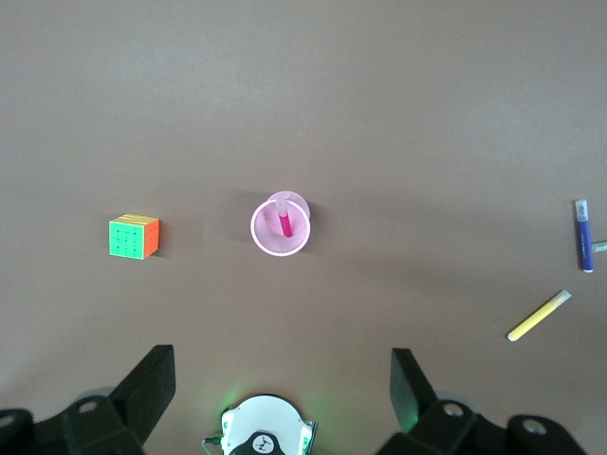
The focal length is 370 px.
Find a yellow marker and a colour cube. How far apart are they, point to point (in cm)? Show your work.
Yellow marker: at (563, 296), depth ~ 66.0 cm
Colour cube: at (134, 232), depth ~ 61.4 cm
Gap across the image ~ 76.4 cm
Depth gap = 66.0 - 61.4 = 4.6 cm
Distance = sqrt(gap across the image**2 + depth gap**2) = sqrt(76.4**2 + 4.6**2) = 76.5 cm
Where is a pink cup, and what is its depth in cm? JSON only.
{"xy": [266, 231], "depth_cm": 62.9}
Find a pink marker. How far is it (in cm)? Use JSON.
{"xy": [281, 204], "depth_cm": 58.4}
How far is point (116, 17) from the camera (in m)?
0.58
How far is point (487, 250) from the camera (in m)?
0.65
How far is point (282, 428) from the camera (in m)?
0.72
